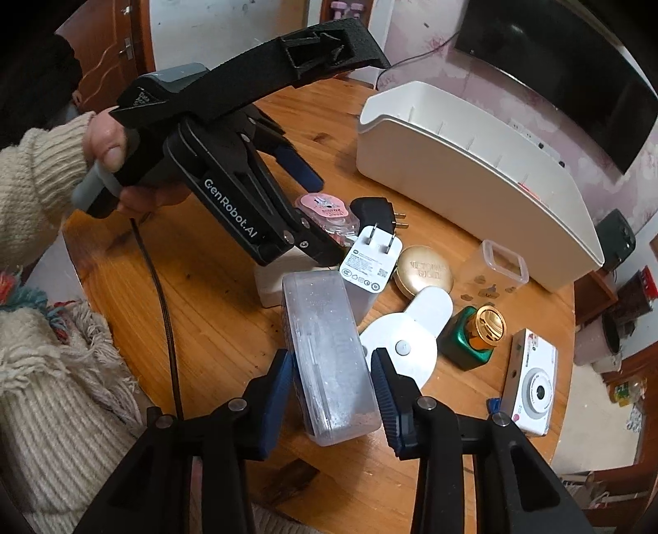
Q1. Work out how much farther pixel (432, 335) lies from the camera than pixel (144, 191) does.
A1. 4.7 cm

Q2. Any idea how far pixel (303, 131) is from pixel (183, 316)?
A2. 28.7 cm

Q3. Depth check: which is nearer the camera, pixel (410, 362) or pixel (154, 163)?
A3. pixel (154, 163)

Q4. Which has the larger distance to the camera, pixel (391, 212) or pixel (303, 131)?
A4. pixel (303, 131)

